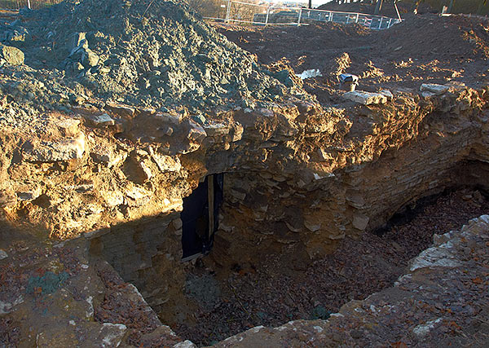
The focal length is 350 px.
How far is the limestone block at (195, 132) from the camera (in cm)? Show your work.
Endpoints: (193, 121), (193, 141)
Physical size ≈ 23.3 cm
Size in pixels = 141 − 121 = 20 px
Depth = focal length × physical size / size in pixels = 350 × 23.3 / 20 = 407.8 cm
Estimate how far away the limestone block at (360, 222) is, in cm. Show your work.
Endpoints: (351, 222), (369, 222)
Physical size ≈ 28.7 cm
Size in pixels = 369 − 351 = 18 px
Depth = focal length × physical size / size in pixels = 350 × 28.7 / 18 = 558.1 cm
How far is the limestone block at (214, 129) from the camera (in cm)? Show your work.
Endpoints: (204, 130), (229, 128)
Physical size ≈ 30.3 cm
Size in pixels = √((229 − 204)² + (130 − 128)²) = 25 px
Depth = focal length × physical size / size in pixels = 350 × 30.3 / 25 = 424.2 cm
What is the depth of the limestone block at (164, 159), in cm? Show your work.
Endpoints: (150, 155), (181, 167)
Physical size ≈ 39.3 cm
Size in pixels = √((181 − 150)² + (167 − 155)²) = 33 px
Depth = focal length × physical size / size in pixels = 350 × 39.3 / 33 = 416.8 cm
